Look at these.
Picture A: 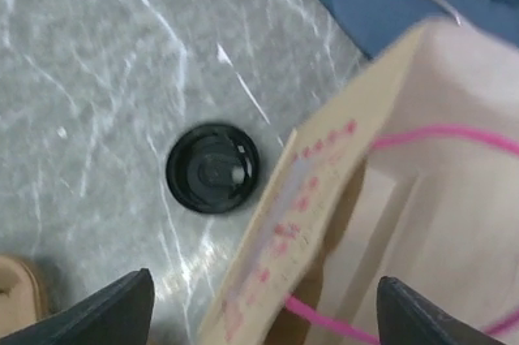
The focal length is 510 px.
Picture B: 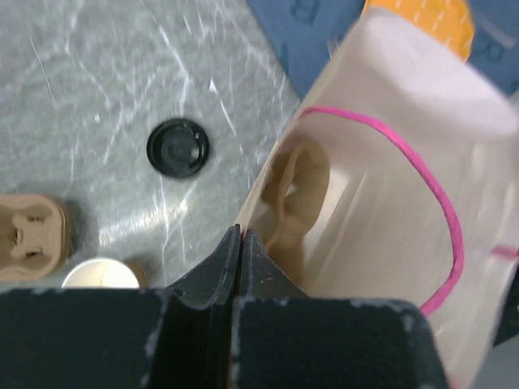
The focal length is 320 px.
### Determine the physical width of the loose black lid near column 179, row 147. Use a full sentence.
The physical width of the loose black lid near column 179, row 147 comes out to 88 mm.

